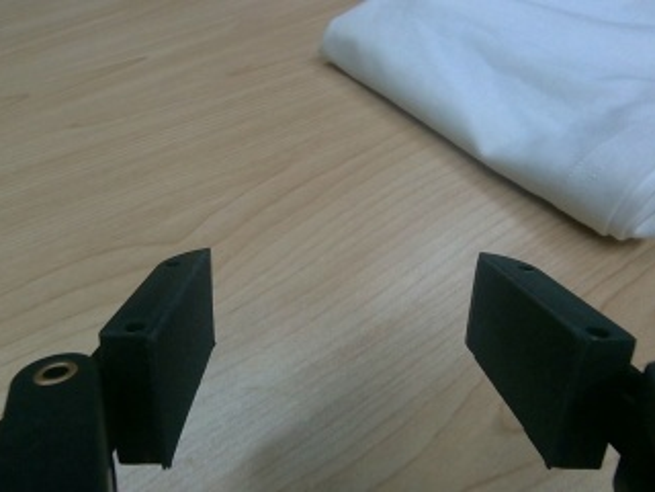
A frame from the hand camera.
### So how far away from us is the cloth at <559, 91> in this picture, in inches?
7.6in, roughly.

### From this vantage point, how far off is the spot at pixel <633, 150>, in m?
0.161m, roughly.

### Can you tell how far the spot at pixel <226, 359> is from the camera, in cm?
13.9cm from the camera.

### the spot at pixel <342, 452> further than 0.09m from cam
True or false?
true

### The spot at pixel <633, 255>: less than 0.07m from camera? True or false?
false

